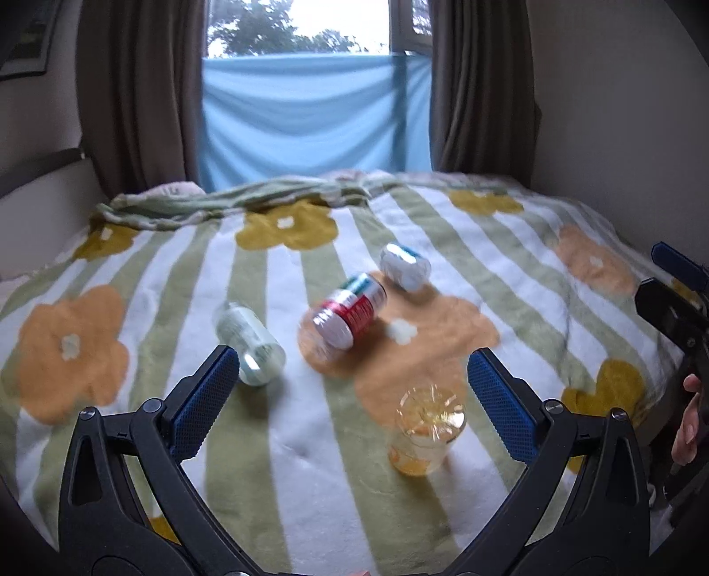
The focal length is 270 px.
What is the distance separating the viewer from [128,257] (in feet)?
1.48

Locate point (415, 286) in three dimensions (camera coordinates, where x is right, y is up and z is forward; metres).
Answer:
(0.098, -0.018, 0.429)

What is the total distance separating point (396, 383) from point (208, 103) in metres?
1.18

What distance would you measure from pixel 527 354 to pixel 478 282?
17.6 cm

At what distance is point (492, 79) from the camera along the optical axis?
34.53 inches

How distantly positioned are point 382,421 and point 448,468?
85mm

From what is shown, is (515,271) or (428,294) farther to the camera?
(515,271)

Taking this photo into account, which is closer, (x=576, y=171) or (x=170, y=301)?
(x=170, y=301)

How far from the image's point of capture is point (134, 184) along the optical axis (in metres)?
0.76

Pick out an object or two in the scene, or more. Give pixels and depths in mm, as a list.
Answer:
- yellow-orange label (428, 432): 174 mm

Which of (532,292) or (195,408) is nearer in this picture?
(195,408)

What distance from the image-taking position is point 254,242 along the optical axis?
1.826ft

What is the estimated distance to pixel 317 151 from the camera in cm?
109.0

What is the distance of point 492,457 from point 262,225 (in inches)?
24.55

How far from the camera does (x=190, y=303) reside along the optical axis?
0.40 meters

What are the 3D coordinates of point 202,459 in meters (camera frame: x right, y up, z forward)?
(-0.149, -0.182, 0.192)

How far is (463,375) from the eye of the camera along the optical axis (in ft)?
0.95

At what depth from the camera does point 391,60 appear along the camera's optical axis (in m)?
0.95
